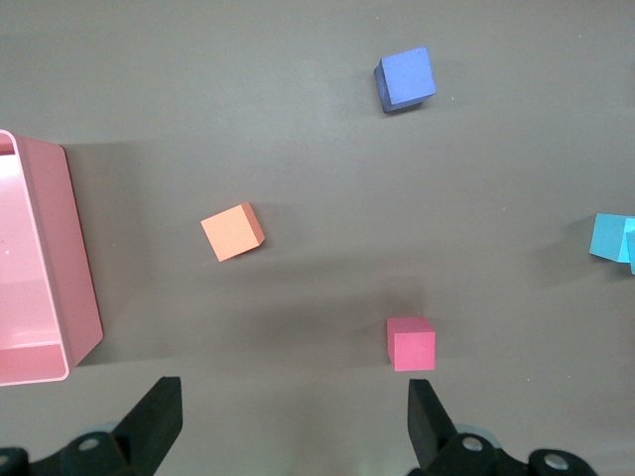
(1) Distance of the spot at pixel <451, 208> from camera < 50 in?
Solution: yes
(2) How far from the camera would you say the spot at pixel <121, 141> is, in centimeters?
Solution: 54.7 cm
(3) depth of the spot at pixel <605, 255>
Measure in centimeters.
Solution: 55.5 cm
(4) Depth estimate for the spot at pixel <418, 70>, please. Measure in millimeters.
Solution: 476 mm
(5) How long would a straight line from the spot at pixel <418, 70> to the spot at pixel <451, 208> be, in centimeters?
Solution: 20.2 cm
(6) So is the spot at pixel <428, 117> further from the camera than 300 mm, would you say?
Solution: yes
